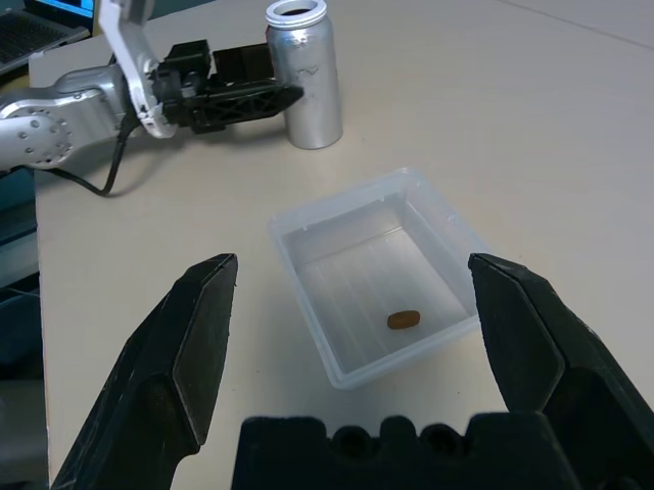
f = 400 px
The image puts the spot at pixel <258, 289> at a depth of 10.9 inches.
The depth of the brown medicine at <403, 319> is 9.6 inches.
Looking at the spot at pixel <92, 128> and the spot at pixel <208, 346>, the camera sits closer to the spot at pixel <208, 346>.
The spot at pixel <283, 102> is at a depth of 13.0 inches.
Seen from the camera, of the spot at pixel <234, 314> and the spot at pixel <234, 126> the further one is the spot at pixel <234, 126>.
The z-distance from the camera to the spot at pixel <617, 197> is 11.4 inches.
